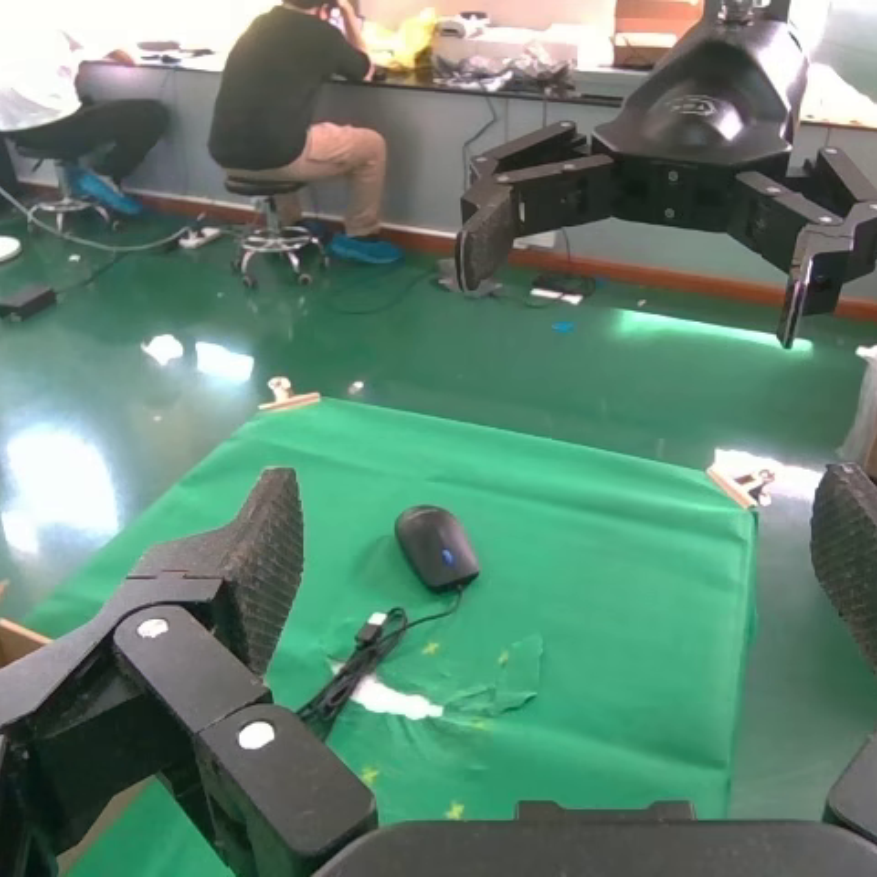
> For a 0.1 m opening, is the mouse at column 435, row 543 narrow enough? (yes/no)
yes
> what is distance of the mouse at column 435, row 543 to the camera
approximately 28.9 in
